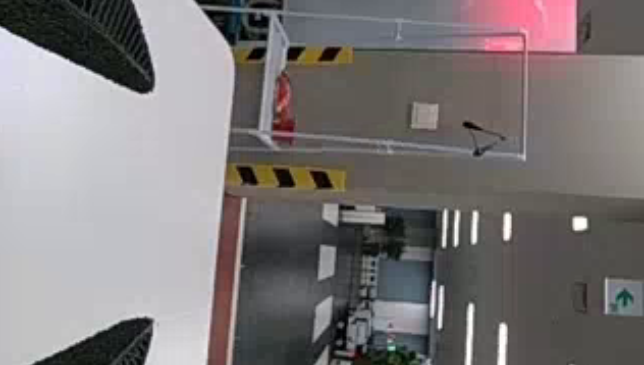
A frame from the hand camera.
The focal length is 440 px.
camera range to the spot at (x=219, y=27) (metres) = 2.38
dist the spot at (x=290, y=149) to the spot at (x=239, y=317) (metres) = 1.77
greater camera distance (the spot at (x=555, y=304), the spot at (x=314, y=11)) = spot at (x=555, y=304)
foreground pick, the spot at (x=290, y=149) vs the spot at (x=239, y=317) = spot at (x=290, y=149)
depth of the spot at (x=465, y=131) (metres) = 2.08
camera depth of the spot at (x=514, y=60) (metres) = 2.10
